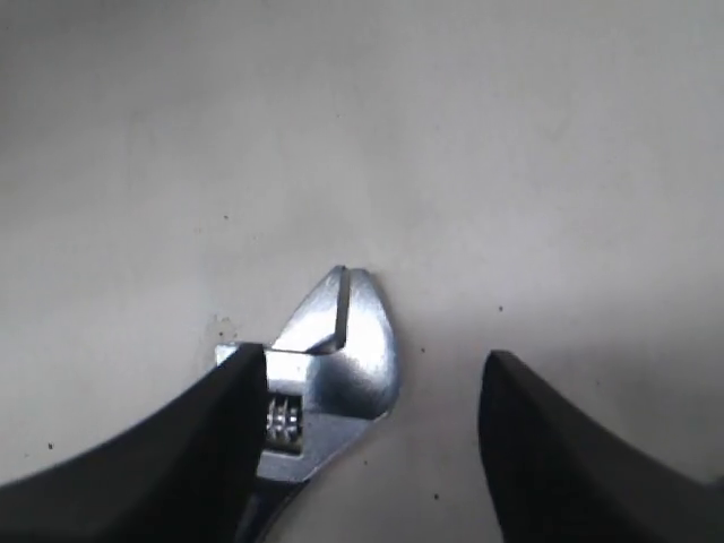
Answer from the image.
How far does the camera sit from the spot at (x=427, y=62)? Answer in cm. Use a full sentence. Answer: The camera is separated from the spot at (x=427, y=62) by 15.6 cm.
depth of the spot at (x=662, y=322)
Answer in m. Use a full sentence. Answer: In camera coordinates, the spot at (x=662, y=322) has a depth of 0.136 m.
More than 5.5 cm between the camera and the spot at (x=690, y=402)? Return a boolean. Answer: True
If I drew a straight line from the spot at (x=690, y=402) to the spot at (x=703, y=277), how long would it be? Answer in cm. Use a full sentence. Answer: The 3D distance between the spot at (x=690, y=402) and the spot at (x=703, y=277) comes to 3.0 cm.
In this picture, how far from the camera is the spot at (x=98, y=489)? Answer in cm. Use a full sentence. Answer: The z-distance from the camera to the spot at (x=98, y=489) is 6.3 cm.
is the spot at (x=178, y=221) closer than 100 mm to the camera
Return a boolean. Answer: False
